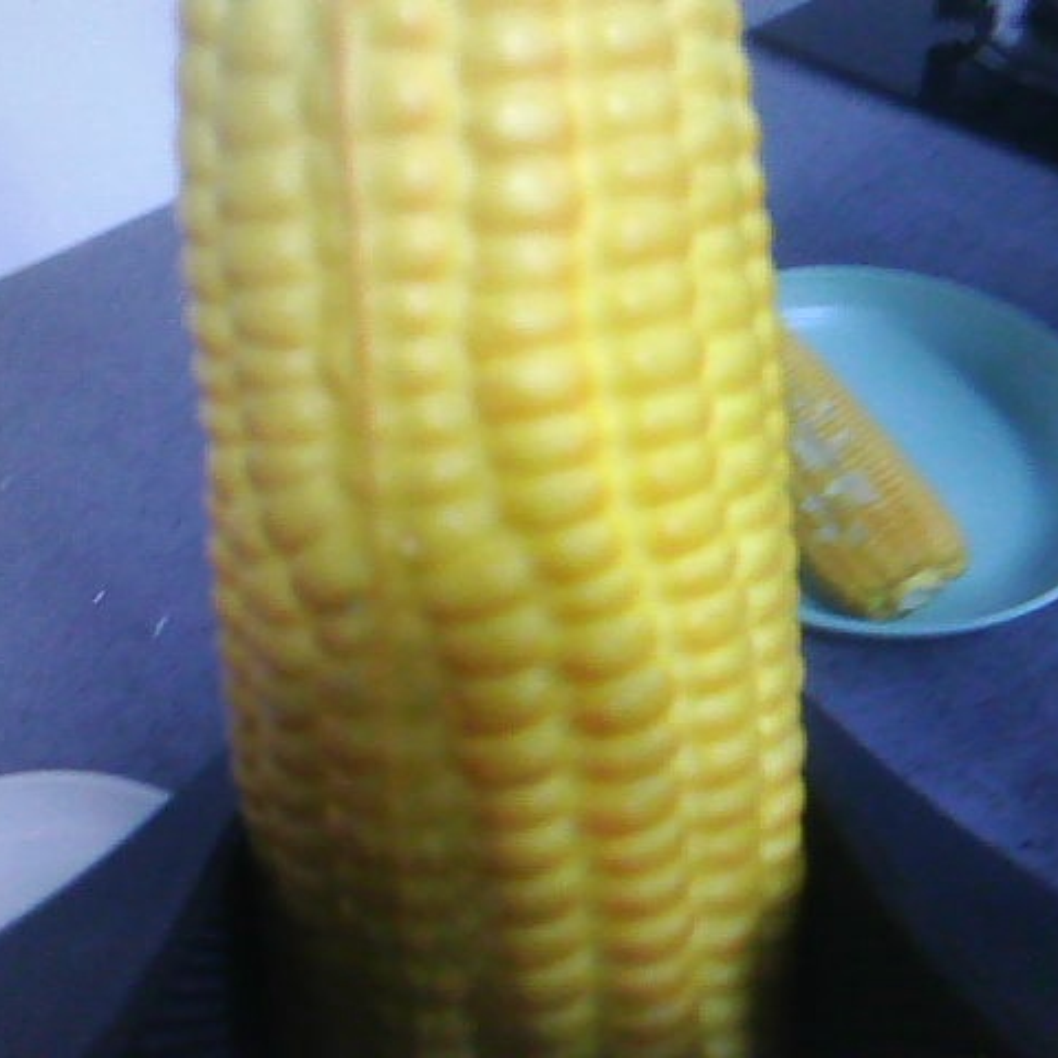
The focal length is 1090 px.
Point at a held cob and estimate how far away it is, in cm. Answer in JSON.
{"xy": [494, 552], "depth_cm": 7.7}
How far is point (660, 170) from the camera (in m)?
0.08
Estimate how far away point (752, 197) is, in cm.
8.5
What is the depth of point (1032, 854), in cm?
34.3
